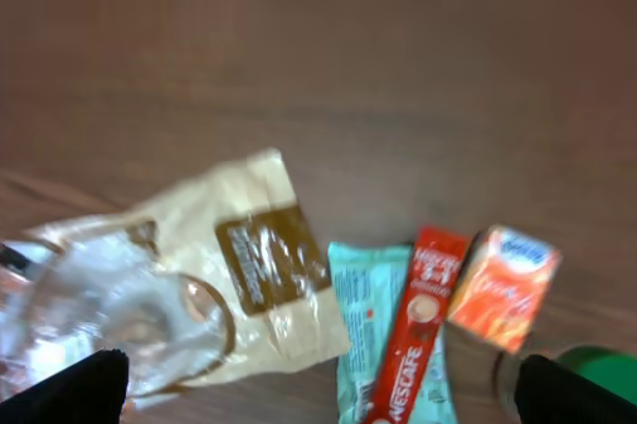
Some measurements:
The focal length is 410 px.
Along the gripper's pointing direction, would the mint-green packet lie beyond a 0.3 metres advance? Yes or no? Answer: No
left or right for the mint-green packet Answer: Right, as far as I can tell.
